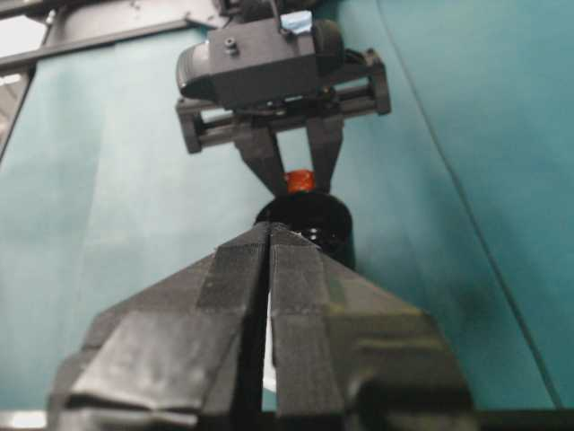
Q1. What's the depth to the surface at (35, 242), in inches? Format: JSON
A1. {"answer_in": 20.9}

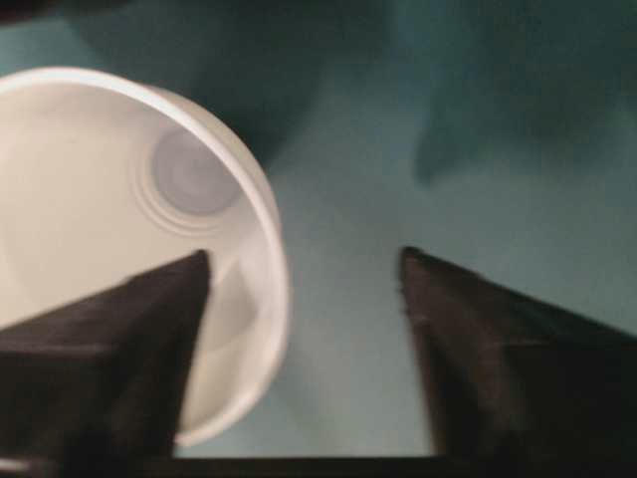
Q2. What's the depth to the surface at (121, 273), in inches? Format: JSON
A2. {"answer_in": 7.8}

